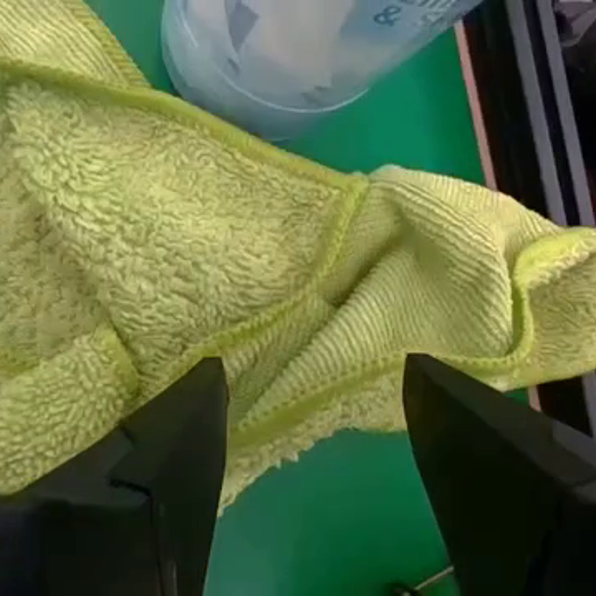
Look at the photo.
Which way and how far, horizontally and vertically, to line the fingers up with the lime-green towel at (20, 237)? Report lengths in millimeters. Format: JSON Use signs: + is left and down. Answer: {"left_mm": 70, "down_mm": -23}
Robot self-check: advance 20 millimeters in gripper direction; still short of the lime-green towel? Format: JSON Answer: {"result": true}
